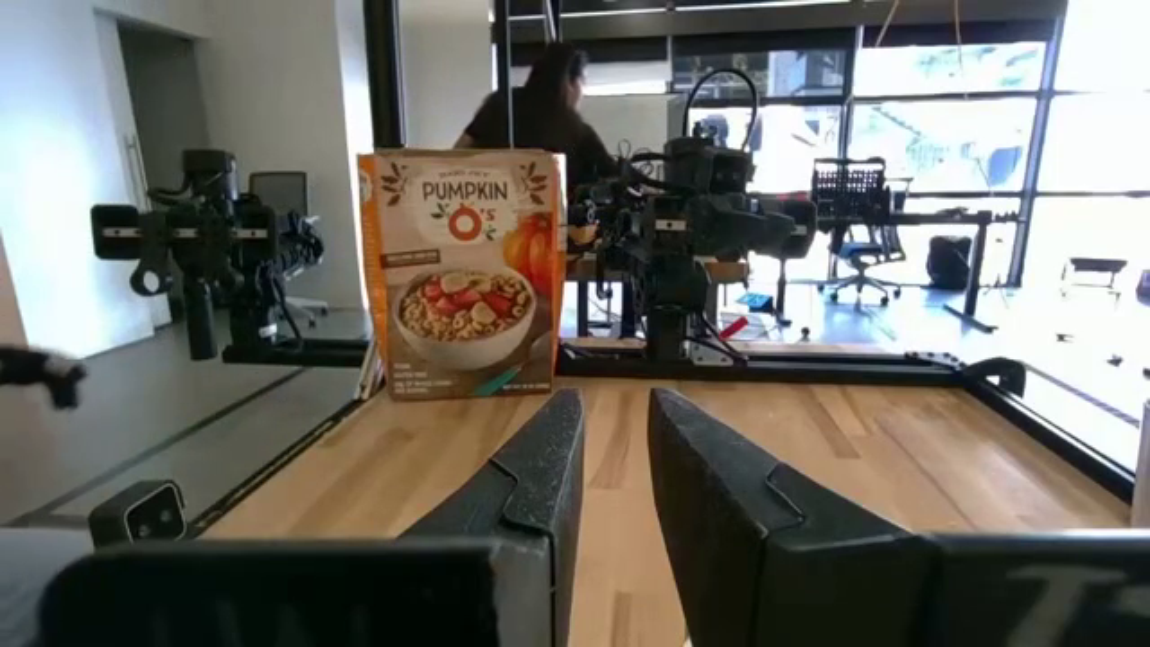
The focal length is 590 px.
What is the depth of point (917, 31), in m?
4.210
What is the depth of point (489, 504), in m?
0.065
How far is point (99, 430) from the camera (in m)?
2.652
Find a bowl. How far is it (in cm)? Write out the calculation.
Pixel: (460, 353)
Edges: (394, 319), (532, 319)
Span in the image = 532 - 394 = 138 px
Actual span ~ 16.0 cm
Depth = focal length * actual span / span in the image = 590 * 16.0 / 138 = 68.4 cm
